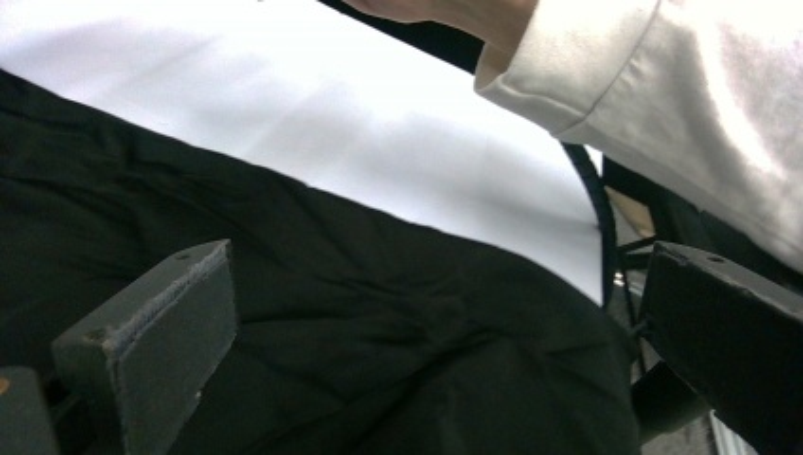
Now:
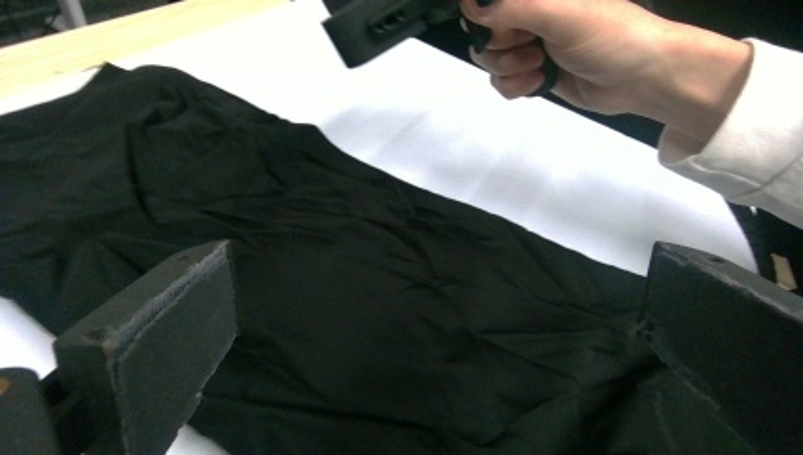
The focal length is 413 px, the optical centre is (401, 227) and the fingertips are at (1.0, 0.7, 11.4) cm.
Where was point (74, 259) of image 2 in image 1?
out of view
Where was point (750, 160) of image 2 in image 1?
[567, 78]
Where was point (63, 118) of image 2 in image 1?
out of view
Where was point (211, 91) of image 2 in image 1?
out of view
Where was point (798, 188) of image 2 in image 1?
[621, 115]
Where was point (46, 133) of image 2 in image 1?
out of view
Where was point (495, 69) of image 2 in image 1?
out of view
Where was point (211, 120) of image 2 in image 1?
out of view
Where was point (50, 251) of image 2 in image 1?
out of view
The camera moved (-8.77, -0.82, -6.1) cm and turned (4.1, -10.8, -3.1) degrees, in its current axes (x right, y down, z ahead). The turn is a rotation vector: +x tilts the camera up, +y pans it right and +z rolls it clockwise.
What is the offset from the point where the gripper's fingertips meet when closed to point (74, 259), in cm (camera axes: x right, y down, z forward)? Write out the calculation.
In image 1: out of view, so can't triangulate
Depth by eye ≈ 19.0 cm
Right of the camera ≈ -15.3 cm
Down from the camera ≈ 1.5 cm
From the fingertips = (right, down, depth) - fingertips = (-15.3, 1.5, 19.0) - (1.0, 0.7, 11.4) = (-16.3, 0.8, 7.6) cm
Between the fingers? no
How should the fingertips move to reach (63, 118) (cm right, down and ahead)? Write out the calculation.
In image 1: out of view, so can't triangulate
Depth by eye ≈ 24.8 cm
Right of the camera ≈ -20.6 cm
Down from the camera ≈ -6.7 cm
From the fingertips = (right, down, depth) - fingertips = (-20.6, -6.7, 24.8) - (1.0, 0.7, 11.4) = (-21.6, -7.4, 13.4) cm
Between the fingers? no
